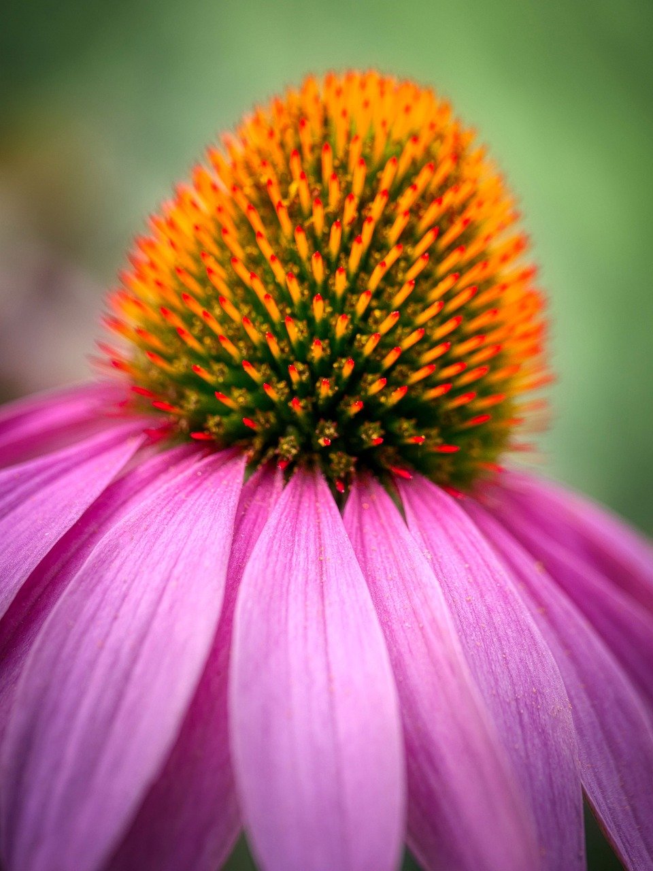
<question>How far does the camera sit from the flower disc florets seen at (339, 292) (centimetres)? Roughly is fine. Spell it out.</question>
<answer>Six centimetres</answer>
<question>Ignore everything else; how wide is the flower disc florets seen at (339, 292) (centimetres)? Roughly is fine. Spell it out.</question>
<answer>Three centimetres</answer>
